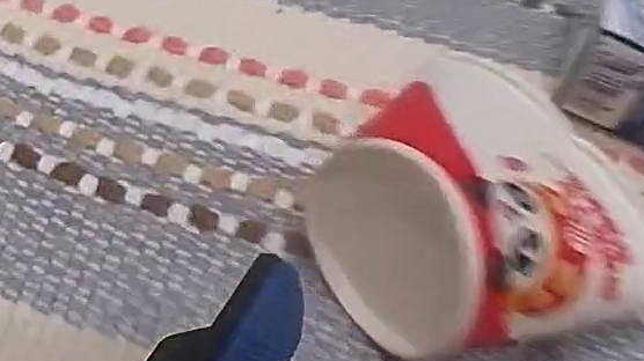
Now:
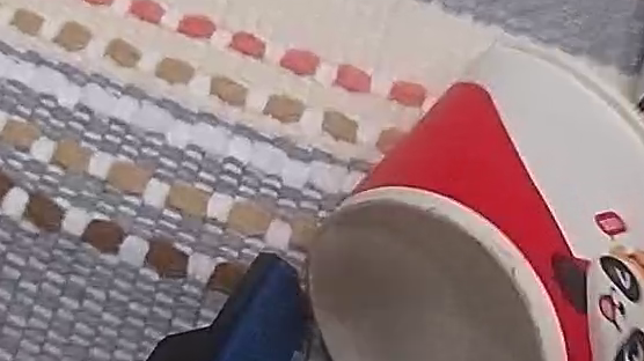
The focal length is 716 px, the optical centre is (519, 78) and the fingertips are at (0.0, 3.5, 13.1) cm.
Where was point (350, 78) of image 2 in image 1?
[331, 88]
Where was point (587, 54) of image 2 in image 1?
[516, 63]
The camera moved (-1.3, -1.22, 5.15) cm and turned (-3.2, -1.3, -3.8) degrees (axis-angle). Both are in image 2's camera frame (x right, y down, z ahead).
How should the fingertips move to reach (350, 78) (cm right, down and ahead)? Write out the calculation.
In image 1: (331, 88)
Lens distortion: small
With the camera's turn undone = (331, 88) rotated by (3.2, 1.3, 3.8) degrees = (349, 36)
Parallax in y = 36 - 78 = -42 px
Pixels from centre = 36 - 78 = -42 px
Depth = (focal length · move down - pixels from centre · move ahead) / parallax = (716 · (-1.22) - (-42) · 5.15) / (-42) = (-873.52 - (-216.3)) / (-42) = -657.22 / (-42) = 15.6 cm
Right of the camera = (x - centre x) · depth / focal length = (350 - 519) · 15.6 / 716 = -3.7 cm
Down from the camera = (y - centre y) · depth / focal length = (78 - 78) · 15.6 / 716 = 0.0 cm
Offset = (right, down, depth) - fingertips = (-3.7, 0.0, 15.6) - (0.0, 3.5, 13.1) = (-3.7, -3.5, 2.5) cm
Would the fingertips close on that exact spot? no
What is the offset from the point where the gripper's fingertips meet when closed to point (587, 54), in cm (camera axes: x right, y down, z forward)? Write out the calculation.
In image 1: (516, 63)
Lens distortion: small
With the camera's turn undone = (516, 63) rotated by (3.2, 1.3, 3.8) degrees = (535, 23)
Parallax in x = 535 - 587 = -52 px
Pixels from centre = 535 - 519 = 16 px
Depth = (focal length · move right - pixels from centre · move ahead) / parallax = (716 · (-1.3) - 16 · 5.15) / (-52) = (-930.8 - 82.4) / (-52) = -1013.2 / (-52) = 19.5 cm
Right of the camera = (x - centre x) · depth / focal length = (587 - 519) · 19.5 / 716 = 1.9 cm
Down from the camera = (y - centre y) · depth / focal length = (54 - 78) · 19.5 / 716 = -0.7 cm
Offset = (right, down, depth) - fingertips = (1.9, -0.7, 19.5) - (0.0, 3.5, 13.1) = (1.9, -4.2, 6.4) cm
Would the fingertips close on that exact spot? no
